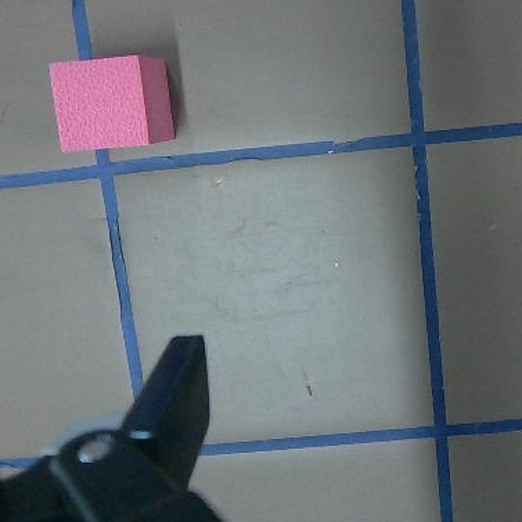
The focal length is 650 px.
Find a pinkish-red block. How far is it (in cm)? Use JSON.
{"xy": [111, 100], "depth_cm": 42.5}
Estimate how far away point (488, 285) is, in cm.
50.4
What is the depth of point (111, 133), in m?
0.43
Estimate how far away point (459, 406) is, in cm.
52.0
